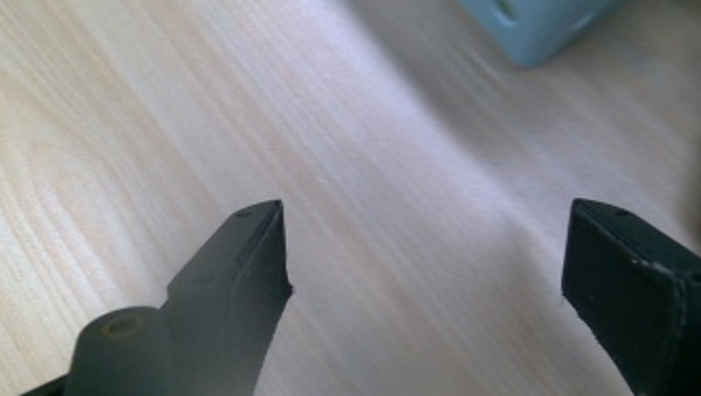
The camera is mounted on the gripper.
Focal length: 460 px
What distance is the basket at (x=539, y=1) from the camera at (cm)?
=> Close to 9.7 cm.
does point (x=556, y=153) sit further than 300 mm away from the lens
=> No
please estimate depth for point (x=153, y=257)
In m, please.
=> Somewhere near 0.149 m.
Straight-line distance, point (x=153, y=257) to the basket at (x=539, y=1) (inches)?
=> 5.2 in
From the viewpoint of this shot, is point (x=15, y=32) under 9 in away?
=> Yes
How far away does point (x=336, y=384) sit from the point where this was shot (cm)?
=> Point (x=336, y=384) sits about 13.5 cm away.
